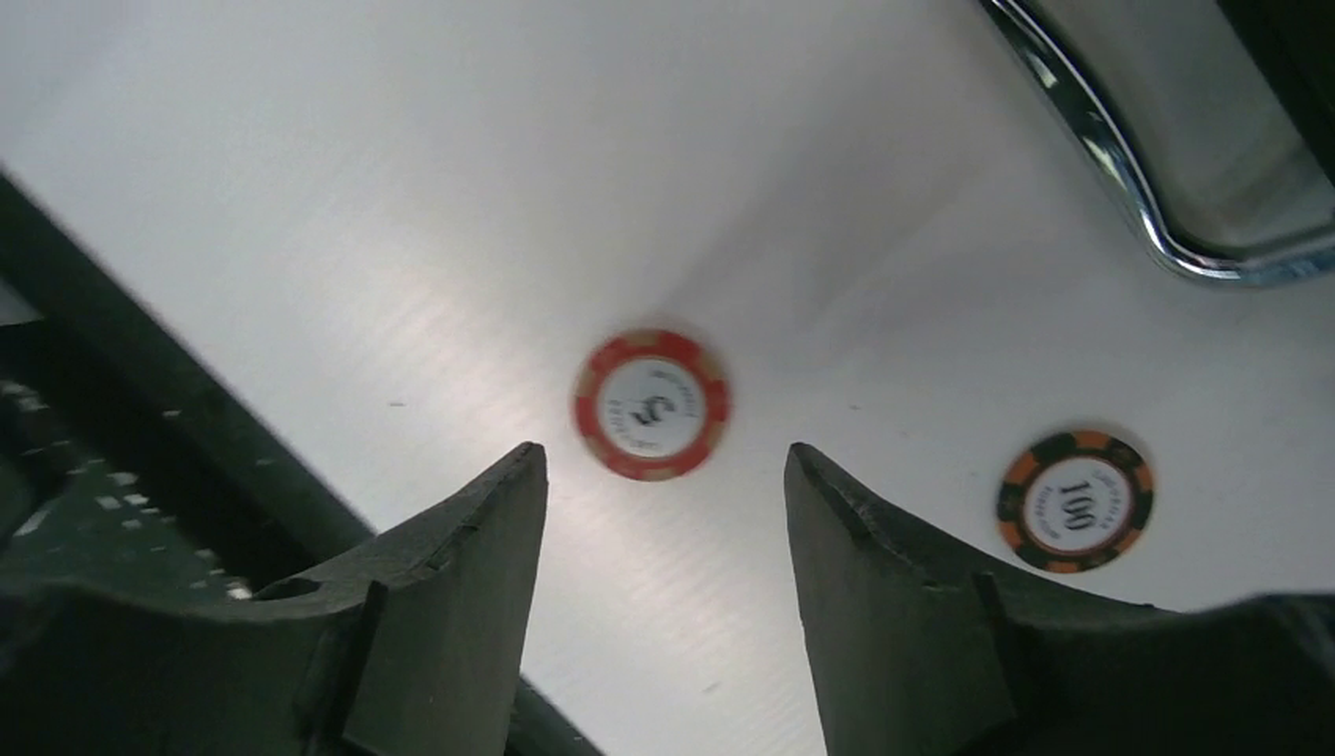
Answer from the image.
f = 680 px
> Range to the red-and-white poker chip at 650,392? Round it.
0.17m
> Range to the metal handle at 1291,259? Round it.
0.14m
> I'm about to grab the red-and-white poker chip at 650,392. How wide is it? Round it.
0.04m
